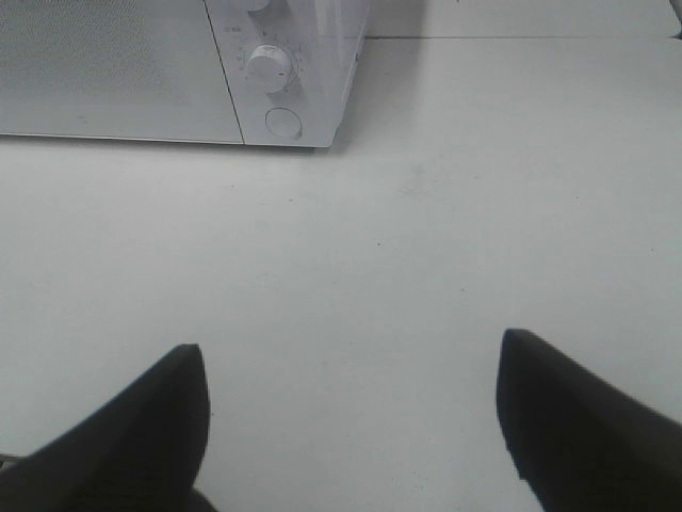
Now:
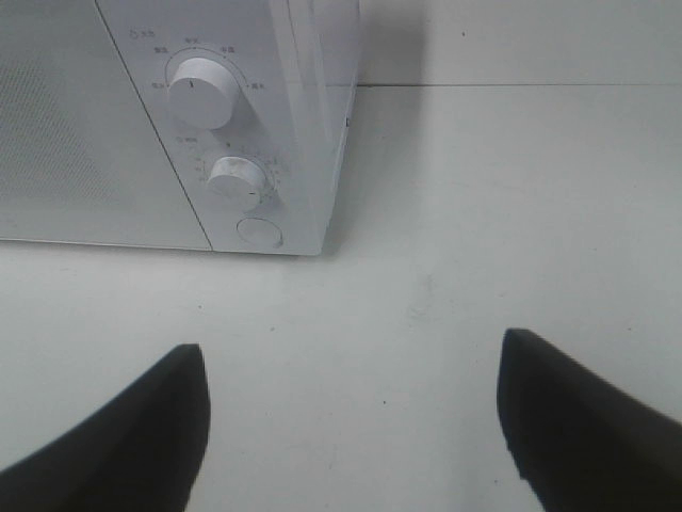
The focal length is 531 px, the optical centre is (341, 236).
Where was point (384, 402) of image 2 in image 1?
[380, 246]
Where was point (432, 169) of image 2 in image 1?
[426, 95]
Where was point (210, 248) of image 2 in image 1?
[242, 141]
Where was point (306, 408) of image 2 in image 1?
[318, 249]
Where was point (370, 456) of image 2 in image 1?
[368, 279]
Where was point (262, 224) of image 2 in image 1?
[286, 114]
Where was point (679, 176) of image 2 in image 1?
[632, 101]
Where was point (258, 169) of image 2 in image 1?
[286, 56]
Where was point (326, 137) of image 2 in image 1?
[339, 51]
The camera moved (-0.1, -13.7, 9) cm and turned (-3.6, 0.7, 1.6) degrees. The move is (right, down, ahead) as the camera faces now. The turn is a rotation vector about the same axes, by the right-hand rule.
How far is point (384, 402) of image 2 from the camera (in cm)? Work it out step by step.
Same point in image 1: (380, 246)
Lens distortion: small
With the camera's turn undone = (380, 246) rotated by (3.6, -0.7, -1.6) degrees = (373, 212)
Shift in y = 212 - 402 = -190 px
Pixels from centre = 212 - 236 = -24 px
Depth = (focal length * move down - pixels from centre * move ahead) / shift = (531 * (-13.7) - (-24) * 9) / (-190) = (-7274.7 - (-216)) / (-190) = -7058.7 / (-190) = 37.2 cm
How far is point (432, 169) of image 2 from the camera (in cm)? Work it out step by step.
Same point in image 1: (426, 95)
Lens distortion: small
With the camera's turn undone = (426, 95) rotated by (3.6, -0.7, -1.6) degrees = (416, 57)
Shift in y = 57 - 169 = -112 px
Pixels from centre = 57 - 236 = -179 px
Depth = (focal length * move down - pixels from centre * move ahead) / shift = (531 * (-13.7) - (-179) * 9) / (-112) = (-7274.7 - (-1611)) / (-112) = -5663.7 / (-112) = 50.6 cm
